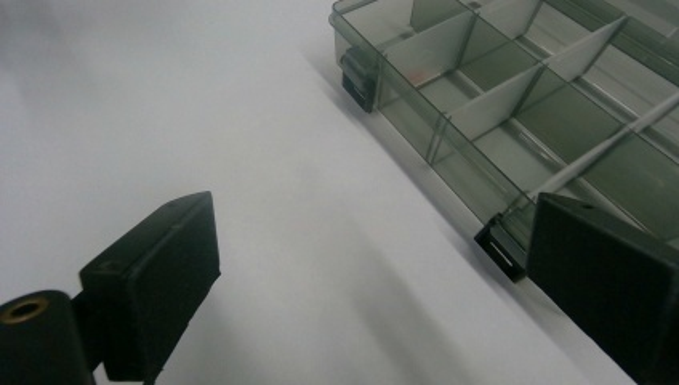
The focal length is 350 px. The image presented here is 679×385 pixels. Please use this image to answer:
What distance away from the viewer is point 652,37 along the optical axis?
0.19 meters

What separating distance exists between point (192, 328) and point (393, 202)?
0.11 metres

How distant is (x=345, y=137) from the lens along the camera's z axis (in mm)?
202

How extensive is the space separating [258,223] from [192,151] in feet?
0.20

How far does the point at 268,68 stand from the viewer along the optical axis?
0.752ft

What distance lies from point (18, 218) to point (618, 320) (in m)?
0.25

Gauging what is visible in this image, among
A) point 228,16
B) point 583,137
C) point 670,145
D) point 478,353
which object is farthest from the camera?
point 228,16

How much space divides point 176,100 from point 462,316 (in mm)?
203

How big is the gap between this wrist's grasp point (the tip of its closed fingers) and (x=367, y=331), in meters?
0.07

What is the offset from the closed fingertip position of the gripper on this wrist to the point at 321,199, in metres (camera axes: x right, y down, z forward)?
(-0.018, -0.003, 0.071)

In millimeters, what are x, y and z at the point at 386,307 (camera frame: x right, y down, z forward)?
(22, 52, 158)

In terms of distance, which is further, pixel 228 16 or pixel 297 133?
pixel 228 16

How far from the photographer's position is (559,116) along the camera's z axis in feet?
0.58

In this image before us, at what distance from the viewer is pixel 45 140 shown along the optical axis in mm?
204

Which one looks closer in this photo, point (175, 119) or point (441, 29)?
point (441, 29)

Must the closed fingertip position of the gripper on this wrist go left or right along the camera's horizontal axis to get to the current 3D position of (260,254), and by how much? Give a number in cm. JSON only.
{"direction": "left", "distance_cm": 4.7}

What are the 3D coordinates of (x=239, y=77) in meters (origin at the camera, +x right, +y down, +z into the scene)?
(-0.065, -0.074, 0.226)

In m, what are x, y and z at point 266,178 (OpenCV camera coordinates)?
(-0.039, -0.007, 0.190)

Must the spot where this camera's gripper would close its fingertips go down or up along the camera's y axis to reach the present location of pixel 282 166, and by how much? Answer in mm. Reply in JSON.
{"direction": "up", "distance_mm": 21}

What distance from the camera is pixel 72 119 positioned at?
0.694ft

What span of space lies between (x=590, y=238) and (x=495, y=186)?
0.242 ft

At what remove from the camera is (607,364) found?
14.5cm

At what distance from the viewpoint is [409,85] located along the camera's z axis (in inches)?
6.43

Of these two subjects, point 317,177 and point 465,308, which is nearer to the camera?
point 465,308

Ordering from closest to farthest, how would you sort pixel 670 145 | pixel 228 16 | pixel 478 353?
pixel 478 353 < pixel 670 145 < pixel 228 16

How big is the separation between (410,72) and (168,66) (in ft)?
0.52

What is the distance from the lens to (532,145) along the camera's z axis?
19.6cm
